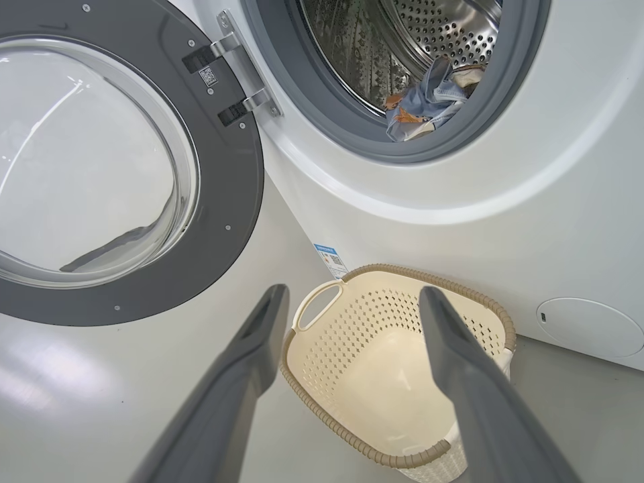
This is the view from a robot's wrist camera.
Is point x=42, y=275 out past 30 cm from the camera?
yes
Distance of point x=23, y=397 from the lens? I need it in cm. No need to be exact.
About 103 cm from the camera.
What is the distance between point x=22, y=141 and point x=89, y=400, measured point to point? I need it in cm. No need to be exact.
Estimated: 77 cm.
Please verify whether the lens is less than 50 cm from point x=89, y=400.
no
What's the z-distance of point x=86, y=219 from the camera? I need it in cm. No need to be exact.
It's roughly 41 cm from the lens.
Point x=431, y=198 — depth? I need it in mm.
372 mm or so.
